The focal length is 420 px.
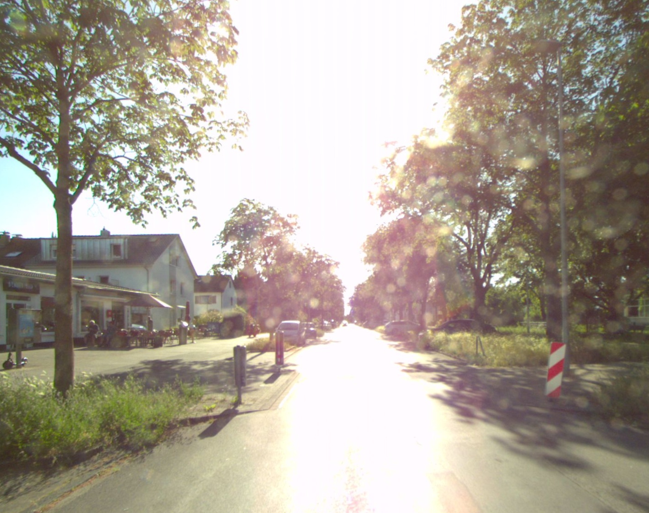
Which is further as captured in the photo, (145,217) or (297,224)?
(297,224)

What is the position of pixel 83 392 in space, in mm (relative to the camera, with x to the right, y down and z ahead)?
(-4059, 2330, 7135)

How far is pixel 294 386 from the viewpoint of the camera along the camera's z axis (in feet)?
34.7

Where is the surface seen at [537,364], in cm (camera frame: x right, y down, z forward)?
(662, 332, 1215)

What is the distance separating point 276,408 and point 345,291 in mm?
66066

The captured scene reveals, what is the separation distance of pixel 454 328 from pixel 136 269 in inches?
1087

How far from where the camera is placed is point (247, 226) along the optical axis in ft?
72.8

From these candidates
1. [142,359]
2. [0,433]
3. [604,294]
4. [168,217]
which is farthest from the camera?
[604,294]

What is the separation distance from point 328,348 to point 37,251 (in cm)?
3185

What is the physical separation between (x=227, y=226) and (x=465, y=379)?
1649 cm

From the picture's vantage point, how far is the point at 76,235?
43.8 meters

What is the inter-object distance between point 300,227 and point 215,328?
16298 mm

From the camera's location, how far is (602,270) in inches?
806

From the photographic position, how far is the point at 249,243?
25.0m

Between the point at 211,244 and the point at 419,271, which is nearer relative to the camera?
the point at 211,244

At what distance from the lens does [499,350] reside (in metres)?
12.6

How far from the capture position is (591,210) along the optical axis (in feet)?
24.3

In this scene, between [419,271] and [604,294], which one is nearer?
[604,294]

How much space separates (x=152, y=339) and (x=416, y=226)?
1582 centimetres

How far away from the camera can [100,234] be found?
138ft

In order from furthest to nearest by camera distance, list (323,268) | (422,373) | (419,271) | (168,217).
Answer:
(323,268)
(419,271)
(422,373)
(168,217)

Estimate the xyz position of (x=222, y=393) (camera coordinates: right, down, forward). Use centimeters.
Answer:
(-227, 309, 923)

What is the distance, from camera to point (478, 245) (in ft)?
73.5
